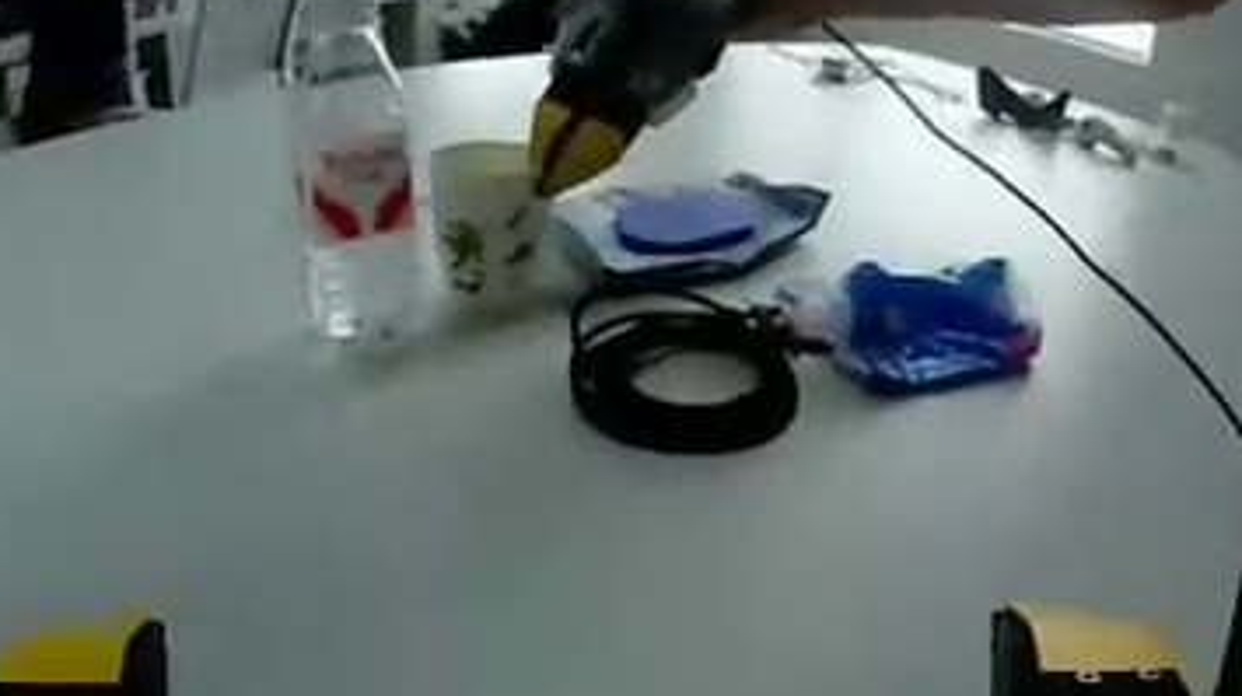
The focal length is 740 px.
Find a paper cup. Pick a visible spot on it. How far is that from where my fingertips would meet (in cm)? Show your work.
Where the fingertips would meet: pixel (544, 598), depth: about 12.4 cm
Paper cup: pixel (491, 218), depth: about 37.2 cm
Forward = object depth - fingertip depth = 37.2 - 12.4 = 24.8 cm
Right of the fingertips: about -3.1 cm
Down from the fingertips: about -9.8 cm
Total distance = sqrt(forward^2 + right^2 + down^2) = sqrt(24.8^2 + (-3.1)^2 + (-9.8)^2) = 26.8 cm
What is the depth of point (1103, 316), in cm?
41.9
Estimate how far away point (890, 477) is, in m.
0.281
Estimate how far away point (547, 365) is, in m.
0.358
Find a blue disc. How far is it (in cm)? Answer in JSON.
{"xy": [669, 222], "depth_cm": 49.9}
